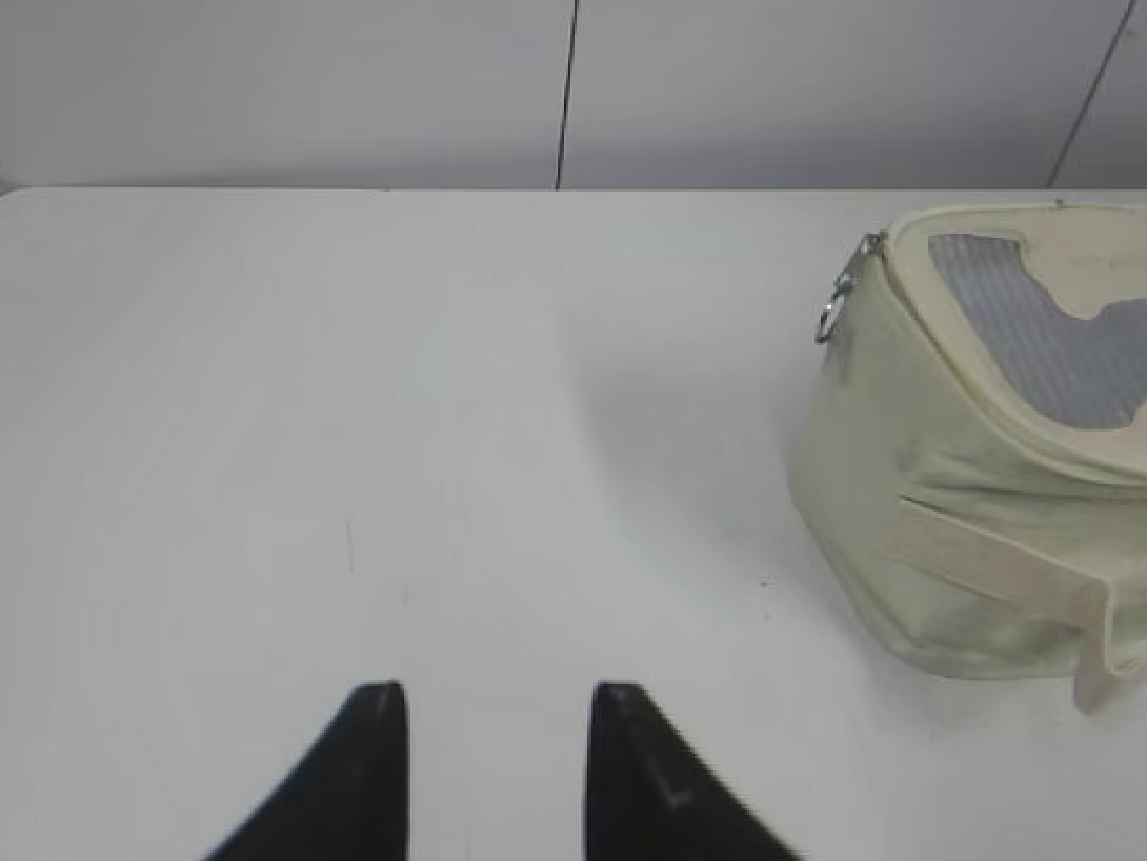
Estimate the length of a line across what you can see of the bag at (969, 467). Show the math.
Physical span ≈ 17.0 cm
Endpoints: (969, 207), (969, 678)
Apparent span = 678 − 207 = 471 px
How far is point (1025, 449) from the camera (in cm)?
29.6
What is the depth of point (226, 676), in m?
0.37
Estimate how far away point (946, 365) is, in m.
0.32
